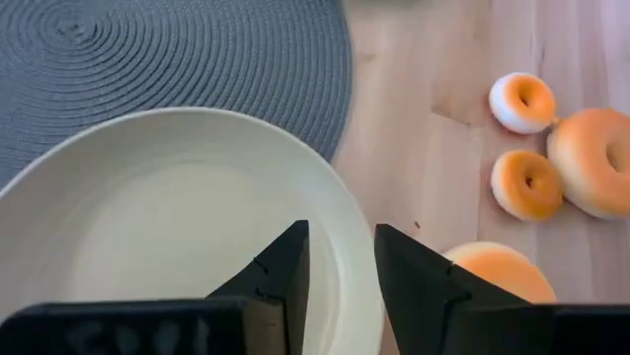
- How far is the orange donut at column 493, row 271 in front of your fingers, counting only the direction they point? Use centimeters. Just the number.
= 6.2
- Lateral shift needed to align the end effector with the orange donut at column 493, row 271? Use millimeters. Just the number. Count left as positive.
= -94
